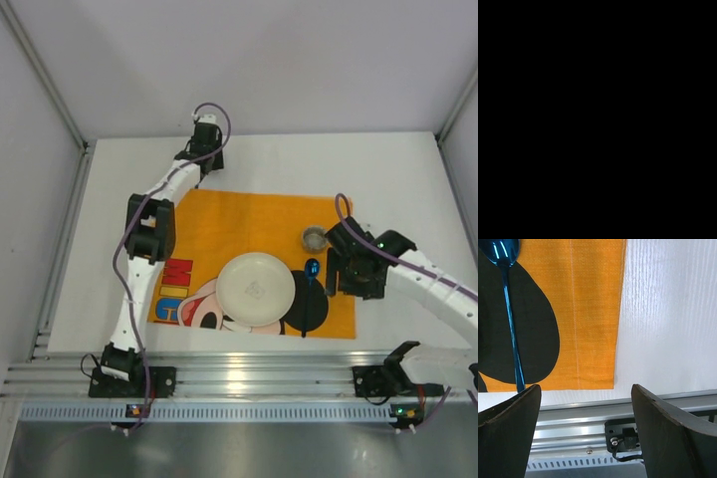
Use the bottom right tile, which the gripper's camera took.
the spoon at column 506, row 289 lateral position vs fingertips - left 3 inches
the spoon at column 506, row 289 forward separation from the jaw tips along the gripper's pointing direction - 4 inches
